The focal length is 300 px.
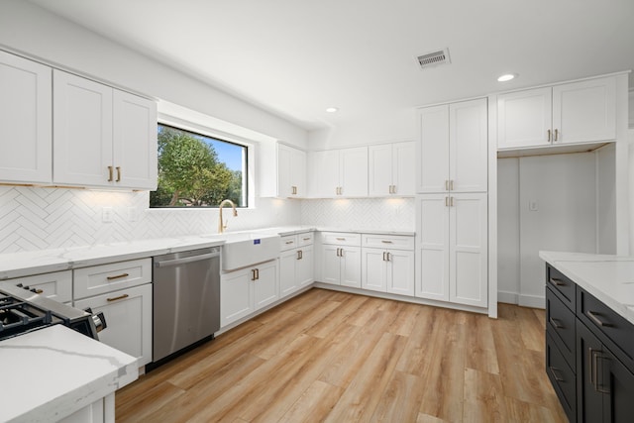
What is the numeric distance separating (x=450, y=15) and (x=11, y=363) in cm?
269

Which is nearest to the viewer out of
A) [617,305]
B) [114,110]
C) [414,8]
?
[617,305]

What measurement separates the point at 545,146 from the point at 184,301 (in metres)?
3.86

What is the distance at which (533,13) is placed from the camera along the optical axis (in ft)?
6.69

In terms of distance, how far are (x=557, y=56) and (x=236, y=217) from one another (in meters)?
3.73

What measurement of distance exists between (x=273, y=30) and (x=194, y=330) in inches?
98.9

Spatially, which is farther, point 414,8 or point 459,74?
point 459,74

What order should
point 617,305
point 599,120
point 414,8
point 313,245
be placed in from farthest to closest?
point 313,245 > point 599,120 > point 414,8 > point 617,305

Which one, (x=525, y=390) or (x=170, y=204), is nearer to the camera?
(x=525, y=390)

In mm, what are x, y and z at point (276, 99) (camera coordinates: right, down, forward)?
(-482, -1344, 3609)

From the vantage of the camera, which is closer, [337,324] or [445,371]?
[445,371]

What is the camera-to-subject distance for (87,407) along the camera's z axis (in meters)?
0.57

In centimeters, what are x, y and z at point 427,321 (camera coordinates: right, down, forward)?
(123, 122, 334)

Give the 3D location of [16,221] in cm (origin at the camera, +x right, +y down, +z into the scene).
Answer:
(-214, 7, 213)

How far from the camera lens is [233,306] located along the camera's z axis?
9.89 feet

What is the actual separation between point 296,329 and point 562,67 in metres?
3.59

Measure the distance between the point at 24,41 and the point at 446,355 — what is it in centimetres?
383

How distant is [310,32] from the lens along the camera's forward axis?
2250mm

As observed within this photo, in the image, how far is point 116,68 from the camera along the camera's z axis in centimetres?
237

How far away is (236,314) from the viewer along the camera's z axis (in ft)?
10.00

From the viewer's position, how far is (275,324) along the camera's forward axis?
3.26 m

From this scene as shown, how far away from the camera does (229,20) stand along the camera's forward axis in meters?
2.11

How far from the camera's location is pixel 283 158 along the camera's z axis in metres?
4.44
